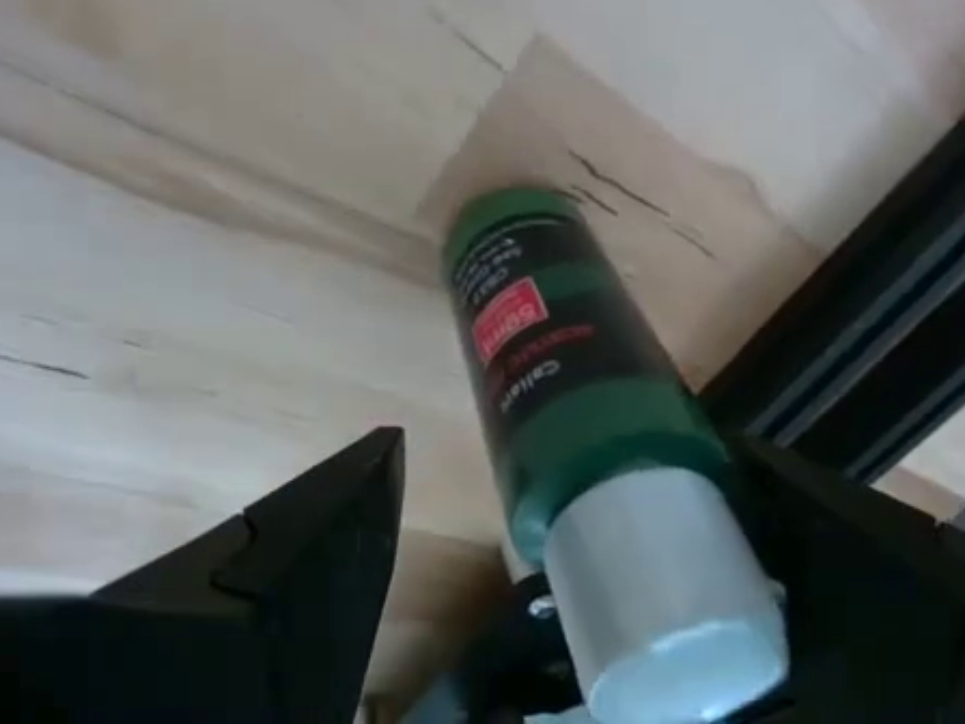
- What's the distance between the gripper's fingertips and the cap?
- roughly 41 millimetres
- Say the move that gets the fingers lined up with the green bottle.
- right: 2 millimetres, then up: 13 millimetres
